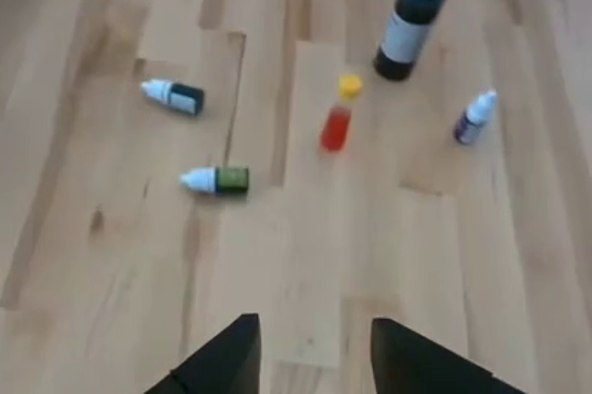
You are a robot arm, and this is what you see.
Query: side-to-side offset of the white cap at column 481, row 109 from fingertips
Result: right 5.7 in
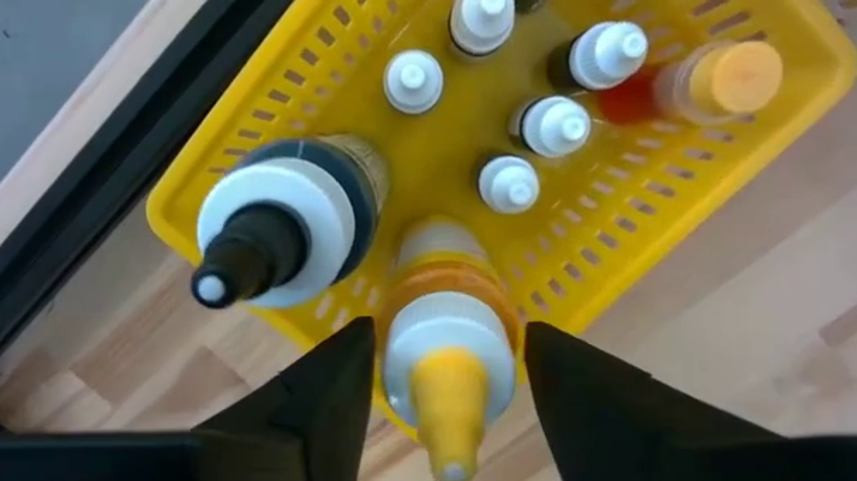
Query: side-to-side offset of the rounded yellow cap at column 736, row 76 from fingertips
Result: right 2.5 in
